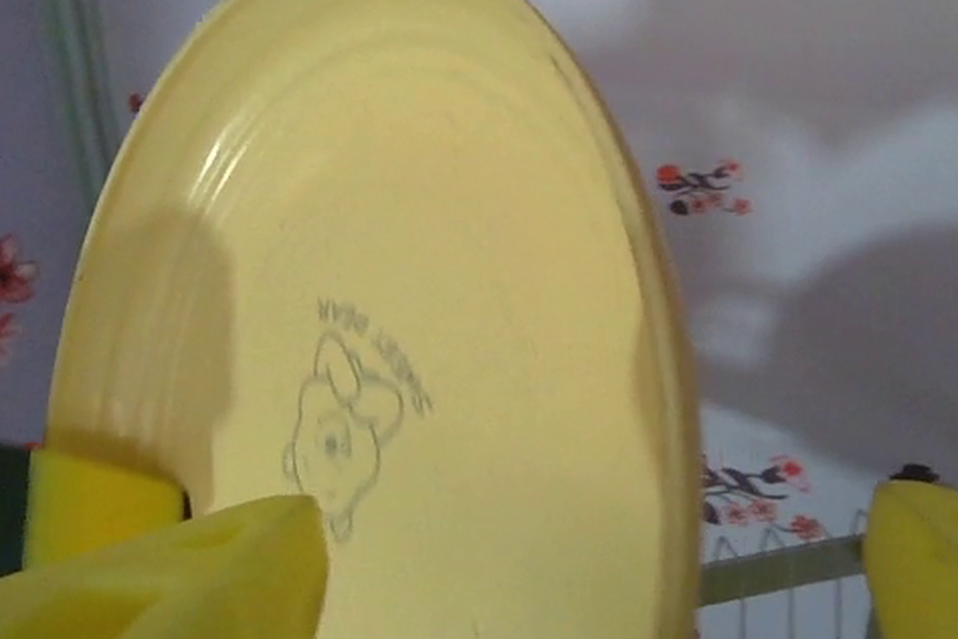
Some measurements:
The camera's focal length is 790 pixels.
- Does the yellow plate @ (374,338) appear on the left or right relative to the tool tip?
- Left
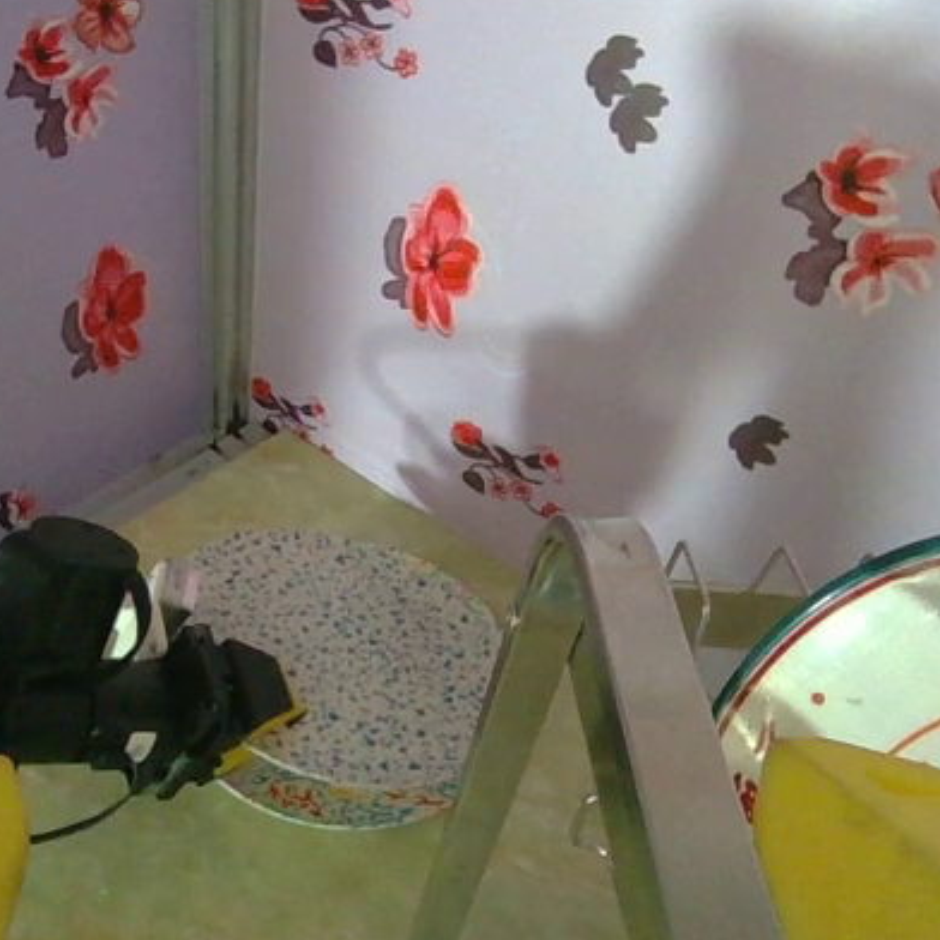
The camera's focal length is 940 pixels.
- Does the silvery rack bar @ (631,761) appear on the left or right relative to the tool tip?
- Right
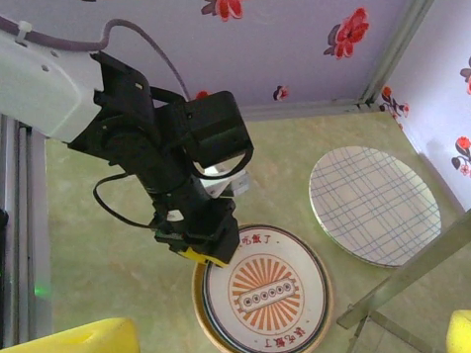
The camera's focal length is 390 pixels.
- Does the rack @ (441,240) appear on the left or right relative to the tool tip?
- Right
